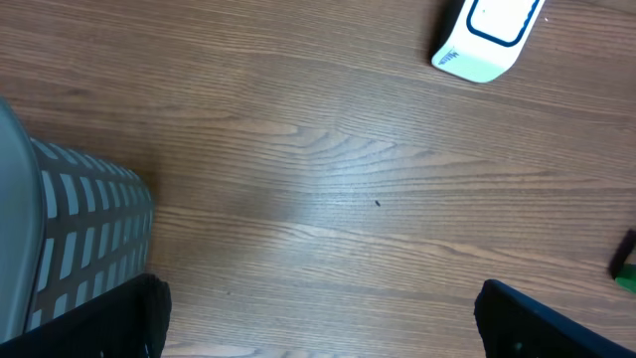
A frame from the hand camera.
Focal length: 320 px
**Find the left/right offset of the grey slotted basket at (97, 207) relative to the tips of the gripper.**
left by 15.2 centimetres

**How far forward of the tool tip is the grey slotted basket, along the tool axis?**
~11.7 centimetres

